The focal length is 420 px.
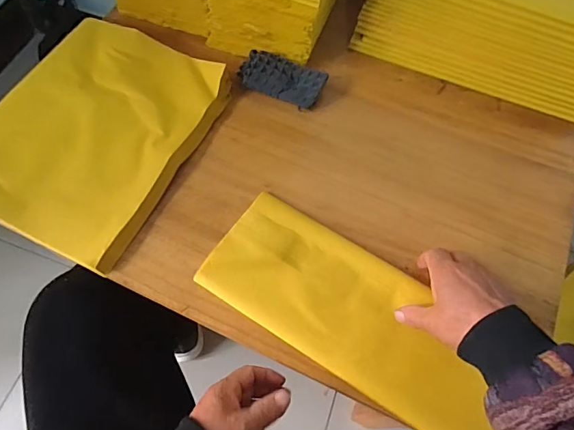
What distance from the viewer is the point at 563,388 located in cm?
27.7

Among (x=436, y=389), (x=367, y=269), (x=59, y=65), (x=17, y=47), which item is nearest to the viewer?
(x=436, y=389)

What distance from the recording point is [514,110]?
1.861 feet

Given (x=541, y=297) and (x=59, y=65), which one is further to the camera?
(x=59, y=65)

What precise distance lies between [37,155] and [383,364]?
43.2 centimetres

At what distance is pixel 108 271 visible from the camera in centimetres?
43.3

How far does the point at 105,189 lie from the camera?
0.459 meters

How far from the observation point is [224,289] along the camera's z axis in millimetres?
421

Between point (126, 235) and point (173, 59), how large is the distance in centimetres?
24.6

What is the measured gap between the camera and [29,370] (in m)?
0.416

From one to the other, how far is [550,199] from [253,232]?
351 mm

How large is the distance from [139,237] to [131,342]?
0.111 meters

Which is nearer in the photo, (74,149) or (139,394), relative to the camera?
(139,394)

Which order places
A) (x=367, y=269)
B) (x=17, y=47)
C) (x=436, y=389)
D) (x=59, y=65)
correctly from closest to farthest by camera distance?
(x=436, y=389)
(x=367, y=269)
(x=59, y=65)
(x=17, y=47)

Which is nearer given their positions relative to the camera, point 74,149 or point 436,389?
point 436,389

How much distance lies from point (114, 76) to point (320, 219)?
12.42 inches

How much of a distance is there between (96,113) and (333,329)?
0.371m

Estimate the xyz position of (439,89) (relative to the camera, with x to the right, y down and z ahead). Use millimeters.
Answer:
(203, -167, 581)

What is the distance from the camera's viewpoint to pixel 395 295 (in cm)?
43.0

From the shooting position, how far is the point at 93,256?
42.5 cm

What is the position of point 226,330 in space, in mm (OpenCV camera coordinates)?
(-61, 117, 417)

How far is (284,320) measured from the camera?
41.2cm

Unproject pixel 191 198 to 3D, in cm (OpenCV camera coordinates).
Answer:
(-11.0, -1.9, 48.0)
